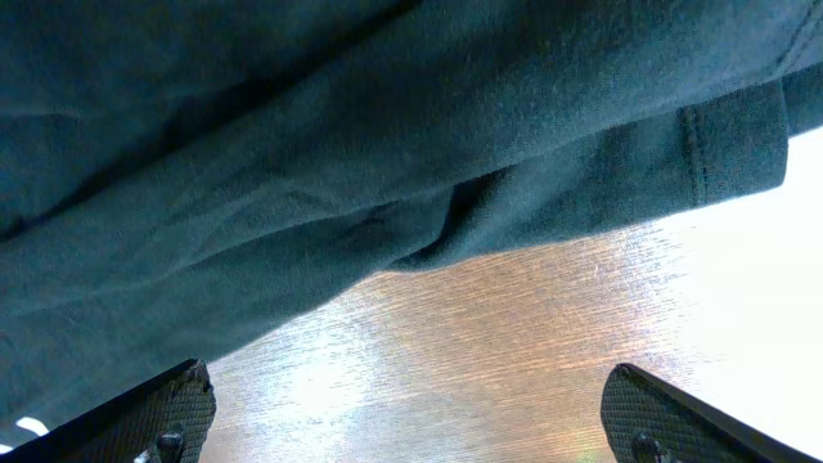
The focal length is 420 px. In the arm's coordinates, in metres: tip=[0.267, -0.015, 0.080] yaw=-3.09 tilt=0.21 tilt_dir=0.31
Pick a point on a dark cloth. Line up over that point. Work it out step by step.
Dark cloth: pixel (264, 149)
Going straight down, the gripper lands at: (449, 225)
Error right in the image ~ -0.071 m
Error up in the image ~ 0.028 m
Image right, in the arm's axes = (cos(yaw), sin(yaw)) = (cos(-3.09), sin(-3.09)) = (-0.999, -0.052)
Image up, in the arm's axes = (-sin(yaw), cos(yaw)) = (0.052, -0.999)
Move = error right * image right + error up * image up = -0.071 * (-0.999, -0.052) + 0.028 * (0.052, -0.999) = (0.072, -0.024) m
Goal = tip + move = (0.267, -0.015) + (0.072, -0.024) = (0.339, -0.039) m
Length of the move = sqrt(0.072**2 + (-0.024)**2) = 0.076 m
Already lined up (within 0.02 m)? 0.076 >= 0.02, so no
